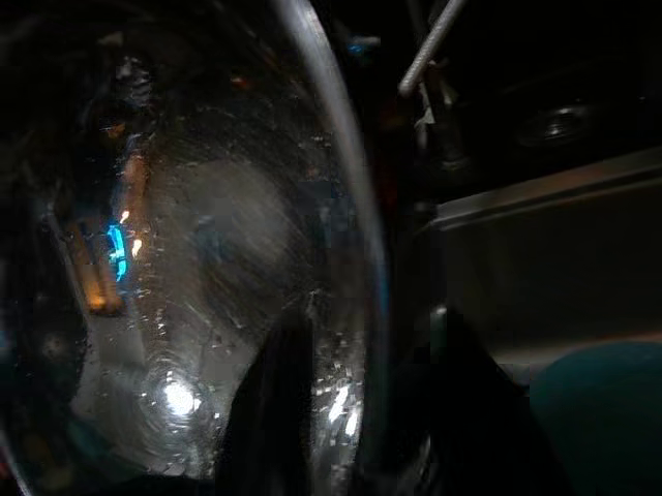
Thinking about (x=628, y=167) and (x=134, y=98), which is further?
(x=628, y=167)

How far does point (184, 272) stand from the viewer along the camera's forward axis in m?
0.144

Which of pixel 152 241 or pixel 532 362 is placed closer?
pixel 152 241

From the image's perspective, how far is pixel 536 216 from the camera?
0.393 meters

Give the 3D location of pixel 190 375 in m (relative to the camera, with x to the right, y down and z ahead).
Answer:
(-0.048, 0.047, 0.139)

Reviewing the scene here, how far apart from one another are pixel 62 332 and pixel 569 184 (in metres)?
0.399

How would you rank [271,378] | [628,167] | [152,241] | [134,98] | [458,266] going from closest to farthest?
[271,378] → [134,98] → [152,241] → [628,167] → [458,266]

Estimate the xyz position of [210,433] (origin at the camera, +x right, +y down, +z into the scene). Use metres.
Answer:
(-0.040, 0.063, 0.133)

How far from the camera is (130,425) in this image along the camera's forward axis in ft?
0.484

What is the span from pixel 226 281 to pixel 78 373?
0.242 ft

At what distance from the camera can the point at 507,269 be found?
0.422m

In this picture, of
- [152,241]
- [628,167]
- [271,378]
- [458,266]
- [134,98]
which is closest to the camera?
[271,378]

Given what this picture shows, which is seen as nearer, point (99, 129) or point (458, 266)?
point (99, 129)

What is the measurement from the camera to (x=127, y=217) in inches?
6.07

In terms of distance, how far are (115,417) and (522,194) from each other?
37.4 centimetres

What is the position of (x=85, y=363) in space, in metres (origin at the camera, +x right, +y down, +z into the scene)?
(-0.094, 0.048, 0.156)

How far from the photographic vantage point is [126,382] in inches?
5.94

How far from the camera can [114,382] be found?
0.152 meters

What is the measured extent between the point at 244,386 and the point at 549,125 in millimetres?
438

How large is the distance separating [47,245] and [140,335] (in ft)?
0.159

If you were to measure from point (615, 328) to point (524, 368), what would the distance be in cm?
9.8

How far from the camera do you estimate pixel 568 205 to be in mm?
381

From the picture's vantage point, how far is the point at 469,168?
430 millimetres
